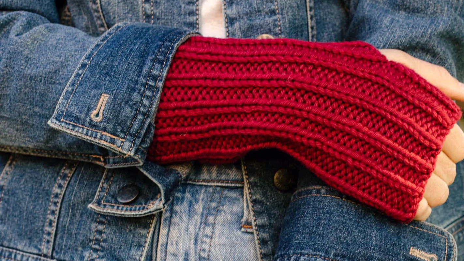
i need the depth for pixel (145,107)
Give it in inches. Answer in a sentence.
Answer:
From where the picture was taken, pixel (145,107) is about 25.2 in away.
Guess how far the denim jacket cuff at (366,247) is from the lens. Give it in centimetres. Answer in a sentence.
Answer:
Looking through the camera, the denim jacket cuff at (366,247) is about 62.4 cm away.
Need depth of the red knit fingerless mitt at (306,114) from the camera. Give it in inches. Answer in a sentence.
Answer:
The z-distance from the camera to the red knit fingerless mitt at (306,114) is 24.6 in.
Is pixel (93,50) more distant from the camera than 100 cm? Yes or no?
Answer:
No
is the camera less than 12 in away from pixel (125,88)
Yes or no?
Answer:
No
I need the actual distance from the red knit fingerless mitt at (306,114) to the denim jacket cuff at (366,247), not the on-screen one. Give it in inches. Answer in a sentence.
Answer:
A straight line from the red knit fingerless mitt at (306,114) to the denim jacket cuff at (366,247) would be 4.0 in long.
